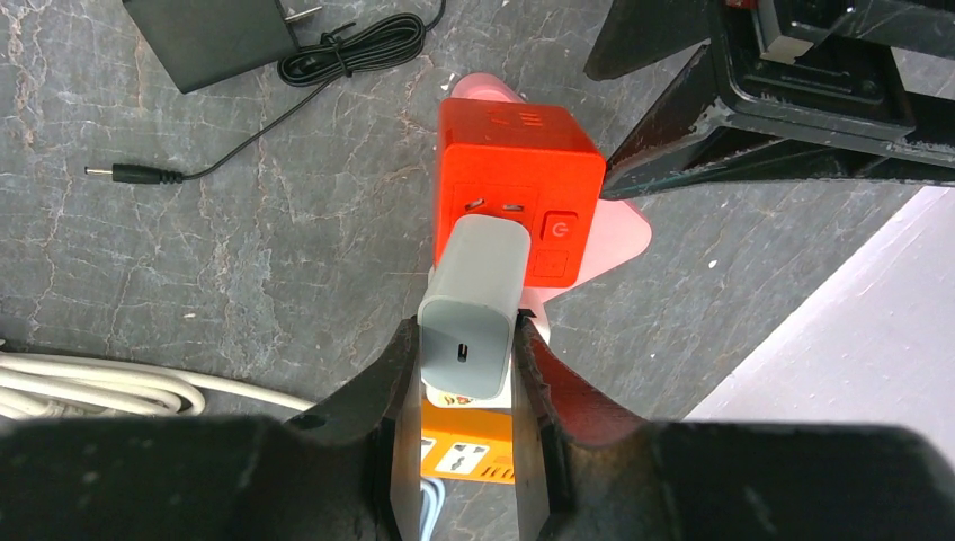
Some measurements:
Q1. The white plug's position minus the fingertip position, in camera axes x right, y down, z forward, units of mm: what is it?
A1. (1, -10, -19)

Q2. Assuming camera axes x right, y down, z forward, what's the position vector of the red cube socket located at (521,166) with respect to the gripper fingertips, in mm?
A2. (18, -54, 21)

